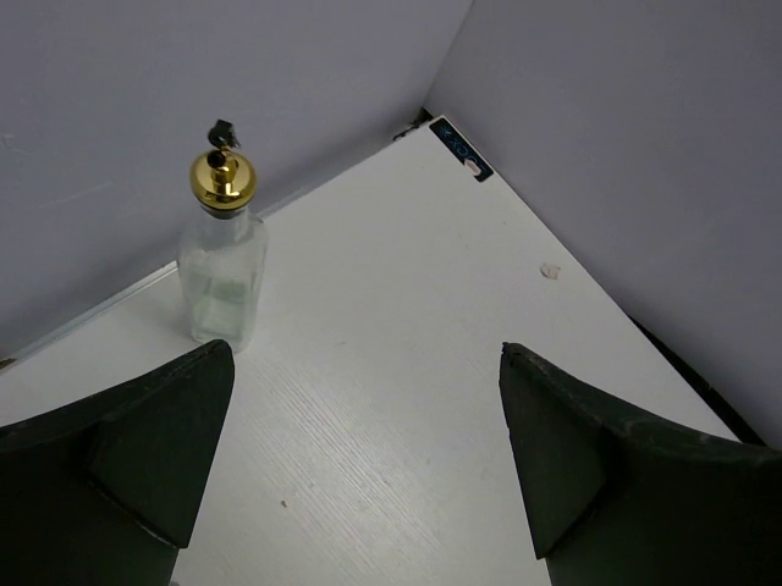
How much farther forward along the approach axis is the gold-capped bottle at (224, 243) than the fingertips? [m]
0.135 m.
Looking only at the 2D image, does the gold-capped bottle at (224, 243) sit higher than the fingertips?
Yep.
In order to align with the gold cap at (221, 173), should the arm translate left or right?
For the gold cap at (221, 173), it's left.
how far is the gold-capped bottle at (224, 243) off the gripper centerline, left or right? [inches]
Maybe 3.7 in to the left.
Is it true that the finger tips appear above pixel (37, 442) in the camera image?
Yep.
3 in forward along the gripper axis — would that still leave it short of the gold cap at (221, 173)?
Yep
